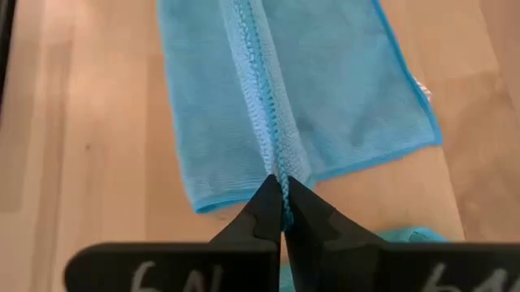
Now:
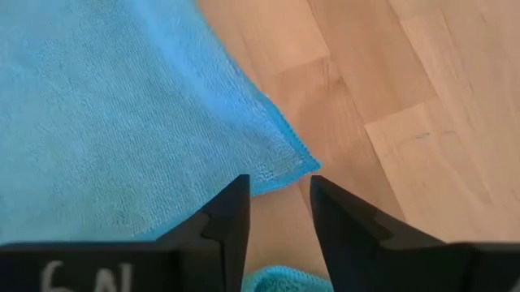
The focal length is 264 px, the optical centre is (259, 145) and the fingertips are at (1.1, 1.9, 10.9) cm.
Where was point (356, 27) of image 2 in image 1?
out of view
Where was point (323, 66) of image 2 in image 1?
[491, 83]
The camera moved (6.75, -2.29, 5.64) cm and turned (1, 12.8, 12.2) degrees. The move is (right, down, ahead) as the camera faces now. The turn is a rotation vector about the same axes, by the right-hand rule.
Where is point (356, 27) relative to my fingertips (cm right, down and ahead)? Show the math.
Match in image 1: out of view, so can't triangulate
Estimated depth ~ 16.3 cm
Right of the camera = (x - centre x) * depth / focal length = (356 - 259) * 16.3 / 264 = 6.0 cm
Down from the camera = (y - centre y) * depth / focal length = (27 - 145) * 16.3 / 264 = -7.3 cm
Offset = (right, down, depth) - fingertips = (6.0, -7.3, 16.3) - (1.1, 1.9, 10.9) = (4.9, -9.2, 5.4) cm
Between the fingers? no
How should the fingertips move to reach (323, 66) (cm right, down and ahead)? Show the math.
Match in image 1: (491, 83)
Lens distortion: small
Corrected for the turn = (491, 83) rotated by (-1, -12.8, -12.2) degrees = (388, 61)
Shift in x = 388 - 323 = 65 px
Pixels from centre = 388 - 259 = 129 px
Depth = (focal length * move right - pixels from centre * move ahead) / shift = (264 * 6.75 - 129 * 5.64) / 65 = (1782 - 727.56) / 65 = 1054.44 / 65 = 16.2 cm
Right of the camera = (x - centre x) * depth / focal length = (323 - 259) * 16.2 / 264 = 3.9 cm
Down from the camera = (y - centre y) * depth / focal length = (66 - 145) * 16.2 / 264 = -4.8 cm
Offset = (right, down, depth) - fingertips = (3.9, -4.8, 16.2) - (1.1, 1.9, 10.9) = (2.8, -6.7, 5.3) cm
Between the fingers? no
